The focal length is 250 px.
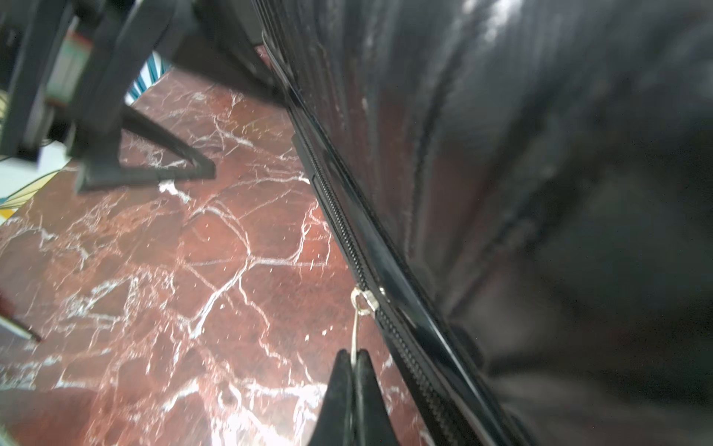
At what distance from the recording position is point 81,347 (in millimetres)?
244

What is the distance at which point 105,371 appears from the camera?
0.228m

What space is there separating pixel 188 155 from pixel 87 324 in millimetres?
215

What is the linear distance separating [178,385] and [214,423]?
0.047 m

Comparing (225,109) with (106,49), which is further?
(225,109)

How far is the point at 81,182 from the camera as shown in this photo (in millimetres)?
139

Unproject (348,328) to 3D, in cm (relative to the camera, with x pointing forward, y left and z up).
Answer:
(20.9, 0.2, -8.4)

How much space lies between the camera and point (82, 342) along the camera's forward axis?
24.7cm

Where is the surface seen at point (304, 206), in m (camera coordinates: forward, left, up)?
(0.279, 0.051, 0.014)

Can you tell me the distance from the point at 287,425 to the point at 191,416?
0.081 meters

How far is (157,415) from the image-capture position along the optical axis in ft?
0.666

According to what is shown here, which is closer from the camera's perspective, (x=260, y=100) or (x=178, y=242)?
(x=260, y=100)

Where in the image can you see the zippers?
(342, 235)

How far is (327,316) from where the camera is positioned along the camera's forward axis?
0.711ft

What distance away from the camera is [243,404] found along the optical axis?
19.6cm

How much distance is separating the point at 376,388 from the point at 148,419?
239mm

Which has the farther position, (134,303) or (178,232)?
(178,232)

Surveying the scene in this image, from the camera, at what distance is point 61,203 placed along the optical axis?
35.8cm
